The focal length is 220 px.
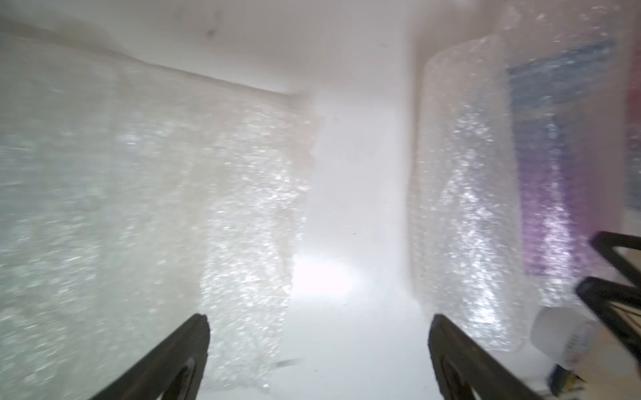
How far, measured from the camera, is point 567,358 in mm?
383

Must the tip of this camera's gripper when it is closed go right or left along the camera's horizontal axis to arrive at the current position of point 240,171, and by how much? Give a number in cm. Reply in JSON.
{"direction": "left", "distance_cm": 7.4}

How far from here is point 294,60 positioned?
0.21m

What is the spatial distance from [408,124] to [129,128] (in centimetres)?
26.5

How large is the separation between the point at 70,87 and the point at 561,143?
0.44m

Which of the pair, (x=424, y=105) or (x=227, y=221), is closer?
(x=227, y=221)

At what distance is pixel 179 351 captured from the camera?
0.07m

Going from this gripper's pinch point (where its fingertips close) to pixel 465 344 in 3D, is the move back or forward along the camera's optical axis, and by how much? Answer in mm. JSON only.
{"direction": "back", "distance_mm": 21}

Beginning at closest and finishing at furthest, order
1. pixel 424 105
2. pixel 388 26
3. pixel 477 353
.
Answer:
pixel 477 353 < pixel 388 26 < pixel 424 105

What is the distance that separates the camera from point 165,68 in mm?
180

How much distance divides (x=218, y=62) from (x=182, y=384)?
206mm

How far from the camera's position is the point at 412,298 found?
30.9 centimetres

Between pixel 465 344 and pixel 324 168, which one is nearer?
pixel 465 344

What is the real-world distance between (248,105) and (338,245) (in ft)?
0.54

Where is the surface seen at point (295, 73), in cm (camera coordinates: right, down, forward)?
(-2.2, -10.8, 20.9)

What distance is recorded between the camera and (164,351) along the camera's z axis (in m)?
0.07

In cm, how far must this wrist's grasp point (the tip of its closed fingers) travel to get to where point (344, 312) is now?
20.6

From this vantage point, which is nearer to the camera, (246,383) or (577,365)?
(246,383)

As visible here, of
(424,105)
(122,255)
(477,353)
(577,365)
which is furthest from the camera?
(577,365)

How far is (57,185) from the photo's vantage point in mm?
174

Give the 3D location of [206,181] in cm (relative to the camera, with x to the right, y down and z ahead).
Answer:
(-10.2, -1.4, 20.3)

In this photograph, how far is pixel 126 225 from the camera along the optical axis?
0.19 m

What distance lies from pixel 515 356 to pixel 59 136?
693mm

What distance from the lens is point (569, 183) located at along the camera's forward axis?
0.24m

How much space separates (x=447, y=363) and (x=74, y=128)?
0.889 feet

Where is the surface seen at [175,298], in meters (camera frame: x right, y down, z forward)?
(-0.140, 0.092, 0.218)

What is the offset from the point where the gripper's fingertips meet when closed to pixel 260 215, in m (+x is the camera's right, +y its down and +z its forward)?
(-0.059, -0.034, 0.129)
